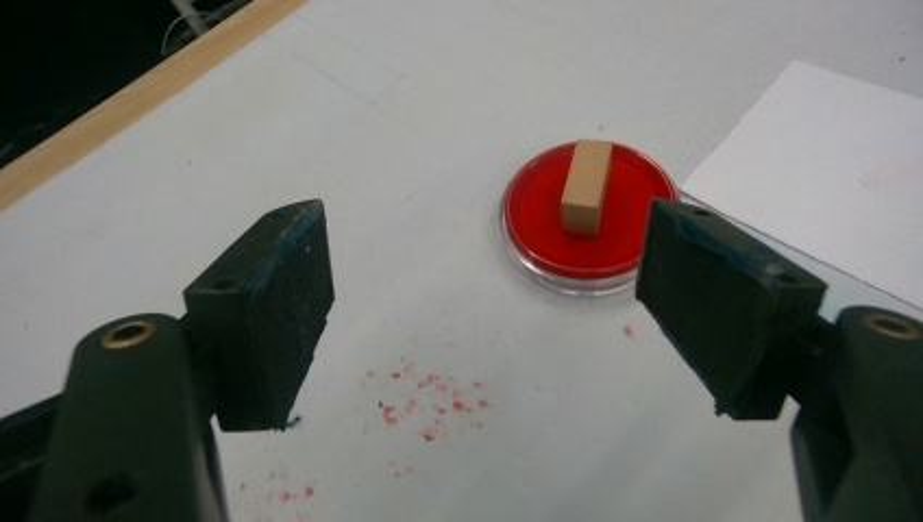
- I'd like the real length of the small wooden block stamp, please. Give it in mm. Answer in a sentence.
- The longest side of the small wooden block stamp is approximately 41 millimetres.
- Measure the width of the small wooden block stamp from the image. Give it in mm. Answer in a sentence.
- A grasp on the small wooden block stamp requires a jaw opening of about 15 millimetres.
